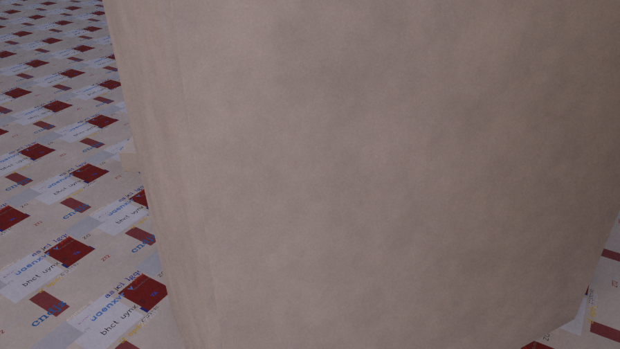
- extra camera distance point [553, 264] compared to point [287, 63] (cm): 27.9
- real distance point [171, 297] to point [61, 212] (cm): 38.6
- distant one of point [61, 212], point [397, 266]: point [61, 212]
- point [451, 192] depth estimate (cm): 39.8
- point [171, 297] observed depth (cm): 60.7
